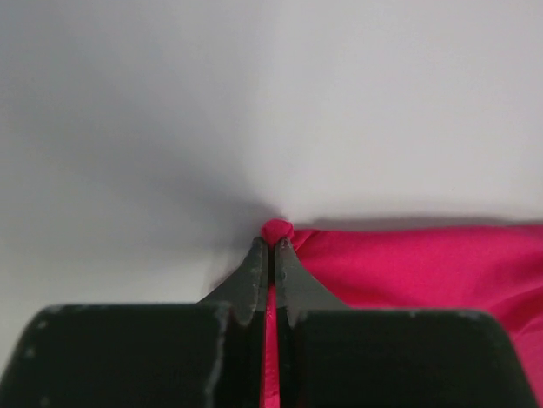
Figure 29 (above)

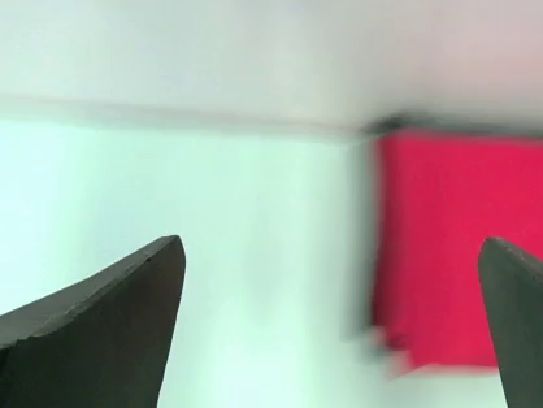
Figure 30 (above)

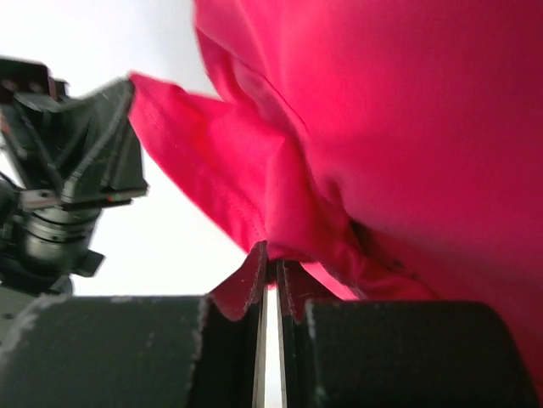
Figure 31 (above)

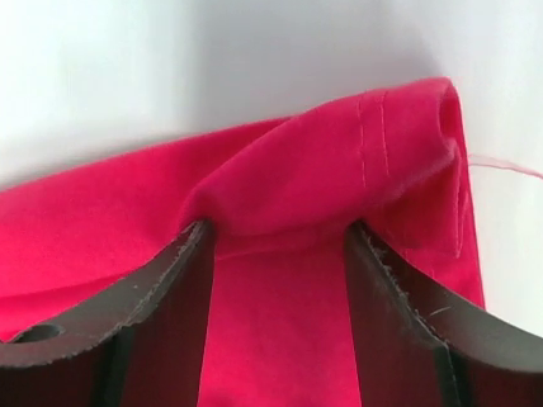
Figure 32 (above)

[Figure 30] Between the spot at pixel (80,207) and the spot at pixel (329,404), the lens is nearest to the spot at pixel (329,404).
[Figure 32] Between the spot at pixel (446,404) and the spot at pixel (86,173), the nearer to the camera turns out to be the spot at pixel (446,404).
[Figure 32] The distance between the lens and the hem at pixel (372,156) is 14.2 centimetres.
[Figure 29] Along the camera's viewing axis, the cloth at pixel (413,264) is 17.8 centimetres out.
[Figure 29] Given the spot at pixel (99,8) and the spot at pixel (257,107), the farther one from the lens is the spot at pixel (257,107).
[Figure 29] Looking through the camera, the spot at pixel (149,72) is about 11.1 centimetres away.
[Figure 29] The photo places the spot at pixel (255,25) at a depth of 11.6 centimetres.
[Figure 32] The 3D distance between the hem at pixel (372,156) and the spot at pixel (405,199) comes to 1.8 centimetres.
